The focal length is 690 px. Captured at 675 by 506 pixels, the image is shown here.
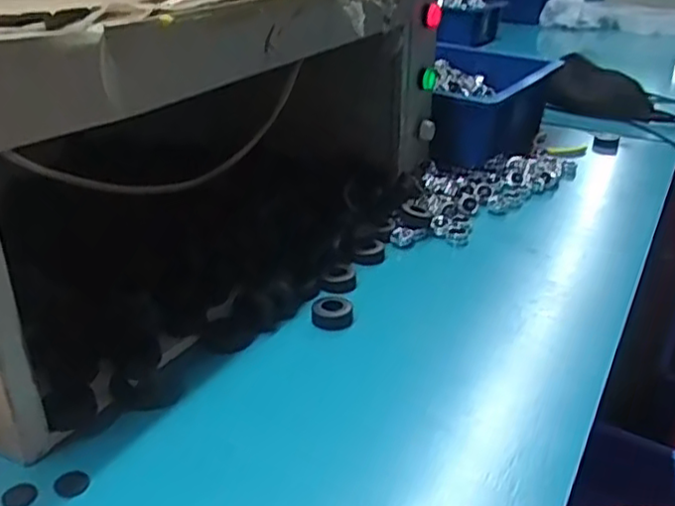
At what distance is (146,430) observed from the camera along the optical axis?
50.9 centimetres

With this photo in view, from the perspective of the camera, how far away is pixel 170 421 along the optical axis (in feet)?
1.713

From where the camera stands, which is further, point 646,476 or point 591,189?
point 591,189

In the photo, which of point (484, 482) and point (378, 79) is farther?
point (378, 79)

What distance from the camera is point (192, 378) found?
566 millimetres

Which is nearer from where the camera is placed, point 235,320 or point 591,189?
point 235,320

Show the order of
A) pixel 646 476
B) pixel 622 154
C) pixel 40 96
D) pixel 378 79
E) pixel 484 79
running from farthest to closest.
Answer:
pixel 484 79, pixel 622 154, pixel 378 79, pixel 646 476, pixel 40 96

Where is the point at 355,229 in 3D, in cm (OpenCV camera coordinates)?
(2.1, -2.6, 77.2)

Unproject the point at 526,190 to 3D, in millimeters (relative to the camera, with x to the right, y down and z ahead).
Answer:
(266, -87, 968)

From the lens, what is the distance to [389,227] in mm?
821

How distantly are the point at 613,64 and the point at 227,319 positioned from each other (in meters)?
1.772

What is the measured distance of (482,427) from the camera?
50.7 centimetres

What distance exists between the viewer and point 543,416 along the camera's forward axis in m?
0.508

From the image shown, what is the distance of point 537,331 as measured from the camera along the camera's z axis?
0.629 meters

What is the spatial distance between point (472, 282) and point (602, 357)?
184 millimetres

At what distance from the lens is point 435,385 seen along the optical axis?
562 millimetres

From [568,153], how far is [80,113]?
34.22 inches

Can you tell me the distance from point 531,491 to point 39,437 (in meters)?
0.335

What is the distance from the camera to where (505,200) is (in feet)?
3.025

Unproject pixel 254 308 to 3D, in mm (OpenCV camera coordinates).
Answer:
(-75, 50, 620)

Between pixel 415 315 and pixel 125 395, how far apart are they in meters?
0.277

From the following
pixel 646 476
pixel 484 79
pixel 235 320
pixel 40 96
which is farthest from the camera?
pixel 484 79

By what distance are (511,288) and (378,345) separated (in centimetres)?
16.6
